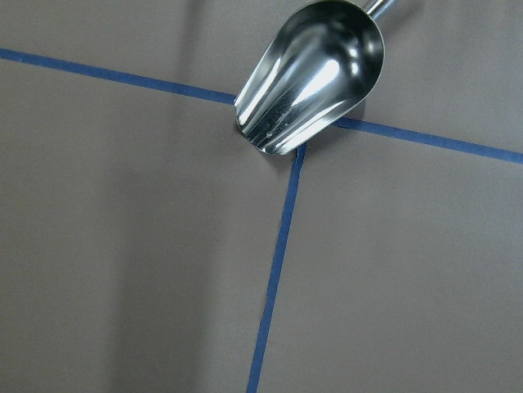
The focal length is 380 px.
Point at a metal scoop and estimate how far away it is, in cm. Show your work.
Pixel: (320, 65)
Edge pixels: (274, 40), (362, 98)
Size in the image = sqrt((362 - 274)^2 + (98 - 40)^2) = 105 px
Physical size ≈ 9.5 cm
Depth = focal length * physical size / size in the image = 380 * 9.5 / 105 = 34.4 cm
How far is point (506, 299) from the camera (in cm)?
37.2
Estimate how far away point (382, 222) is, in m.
0.372
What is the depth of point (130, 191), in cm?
37.2
